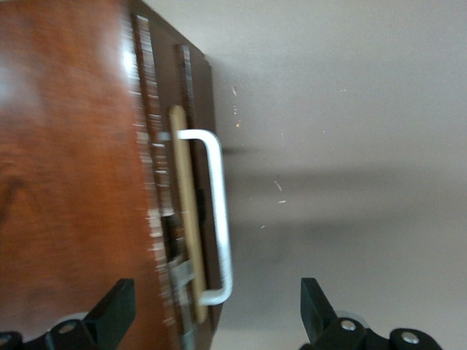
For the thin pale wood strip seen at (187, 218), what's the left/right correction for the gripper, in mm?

30 mm left.

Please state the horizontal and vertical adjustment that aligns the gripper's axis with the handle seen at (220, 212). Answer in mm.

3 mm left / 25 mm up.

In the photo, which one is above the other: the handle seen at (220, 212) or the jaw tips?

The handle seen at (220, 212).

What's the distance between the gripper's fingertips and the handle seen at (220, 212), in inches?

3.4 in.

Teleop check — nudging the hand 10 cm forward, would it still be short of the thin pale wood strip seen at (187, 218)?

No.

